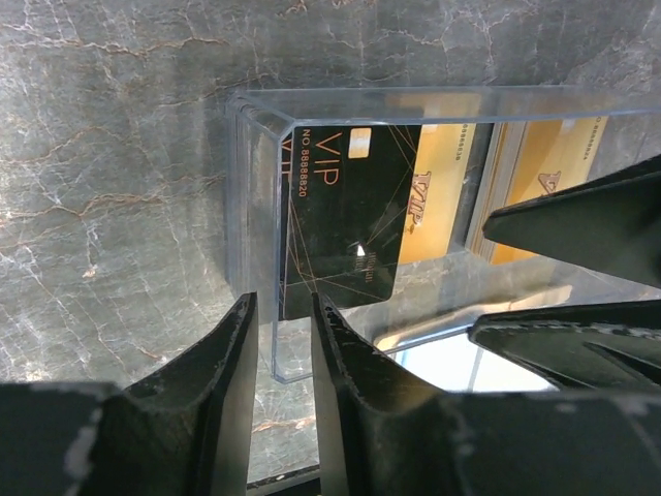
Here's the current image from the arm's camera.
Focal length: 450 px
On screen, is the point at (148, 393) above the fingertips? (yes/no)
No.
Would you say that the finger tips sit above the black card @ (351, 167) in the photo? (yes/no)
No.
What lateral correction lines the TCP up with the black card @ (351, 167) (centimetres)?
2.5 centimetres to the right or so.
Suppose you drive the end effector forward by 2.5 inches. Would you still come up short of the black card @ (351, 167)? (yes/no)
No.
